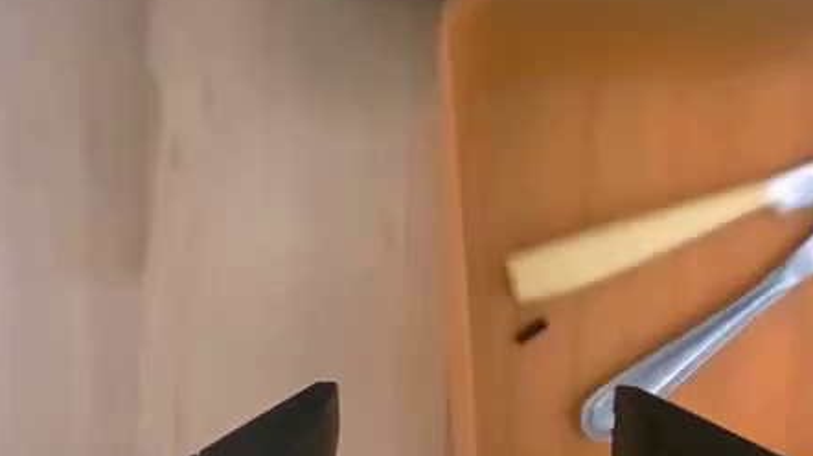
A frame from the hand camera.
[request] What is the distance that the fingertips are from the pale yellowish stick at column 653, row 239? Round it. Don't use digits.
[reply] Fifteen centimetres.
